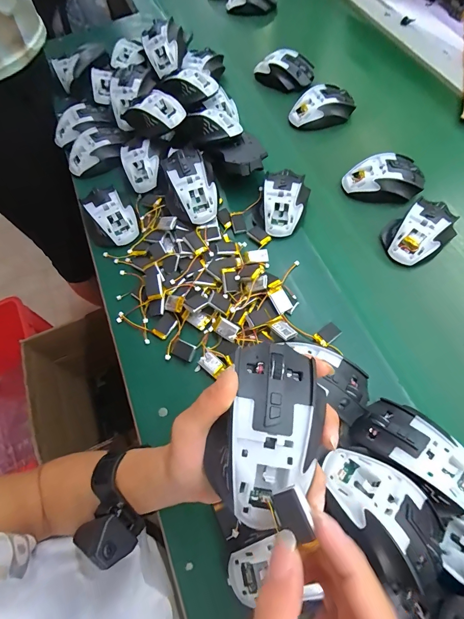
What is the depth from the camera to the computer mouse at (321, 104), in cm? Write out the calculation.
Edges: (288, 116), (354, 101)
Actual span parallel to the image plane: about 12.1 cm
Span in the image = sqrt((354 - 288)^2 + (116 - 101)^2) = 68 px
Focal length: about 330 px
Depth = focal length * actual span / span in the image = 330 * 12.1 / 68 = 58.7 cm
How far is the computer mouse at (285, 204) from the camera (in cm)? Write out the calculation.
Edges: (291, 170), (271, 237)
Actual span parallel to the image plane: about 10.2 cm
Span in the image = sqrt((291 - 271)^2 + (237 - 170)^2) = 70 px
Depth = focal length * actual span / span in the image = 330 * 10.2 / 70 = 48.1 cm
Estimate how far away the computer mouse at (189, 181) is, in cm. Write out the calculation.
Edges: (179, 148), (199, 226)
Actual span parallel to the image plane: about 11.5 cm
Span in the image = sqrt((199 - 179)^2 + (226 - 148)^2) = 81 px
Depth = focal length * actual span / span in the image = 330 * 11.5 / 81 = 46.9 cm
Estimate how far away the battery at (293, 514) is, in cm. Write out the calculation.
Edges: (284, 489), (306, 550)
Actual span parallel to the image plane: about 3.5 cm
Span in the image = sqrt((306 - 284)^2 + (550 - 489)^2) = 65 px
Depth = focal length * actual span / span in the image = 330 * 3.5 / 65 = 17.8 cm
